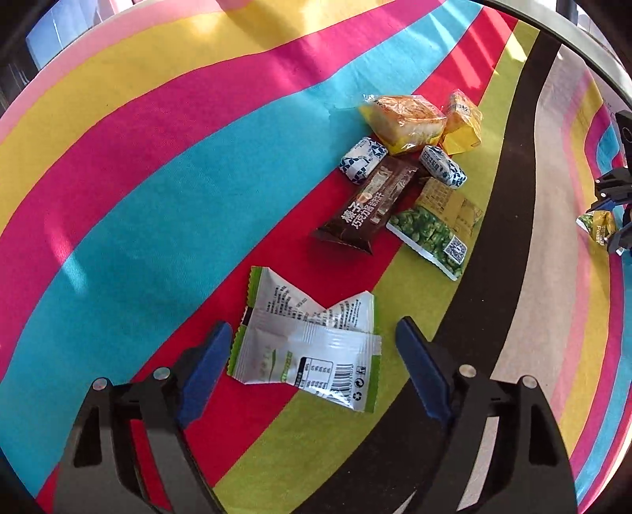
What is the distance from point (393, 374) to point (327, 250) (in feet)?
0.229

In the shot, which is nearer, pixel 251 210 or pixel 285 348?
pixel 285 348

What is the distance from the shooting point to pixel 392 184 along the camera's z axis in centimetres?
13.3

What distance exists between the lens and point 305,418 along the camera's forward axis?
0.095 m

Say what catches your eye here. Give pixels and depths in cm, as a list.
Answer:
- brown bar (369, 208): 12.7 cm
- green pea packet (432, 237): 11.6 cm
- yellow packet (461, 125): 14.4 cm
- striped cloth (118, 206): 7.8 cm
- wrapped cake (402, 121): 13.5 cm

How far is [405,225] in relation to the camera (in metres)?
0.122

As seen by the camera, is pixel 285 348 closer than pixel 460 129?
Yes

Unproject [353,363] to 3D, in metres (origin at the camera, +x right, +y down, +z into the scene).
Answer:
(0.015, 0.041, 0.090)

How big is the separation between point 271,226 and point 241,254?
0.070 feet

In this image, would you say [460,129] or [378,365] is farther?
[460,129]

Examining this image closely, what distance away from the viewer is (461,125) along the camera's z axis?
14.4 cm

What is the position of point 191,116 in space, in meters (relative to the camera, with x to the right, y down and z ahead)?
(-0.061, -0.071, 0.094)

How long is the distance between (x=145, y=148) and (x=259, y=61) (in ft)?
0.292

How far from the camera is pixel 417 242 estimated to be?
0.392 feet

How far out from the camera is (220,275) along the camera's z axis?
0.348ft

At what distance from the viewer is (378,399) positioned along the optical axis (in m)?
0.096

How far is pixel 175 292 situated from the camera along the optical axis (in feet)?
0.304

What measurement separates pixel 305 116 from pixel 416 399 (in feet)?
0.559
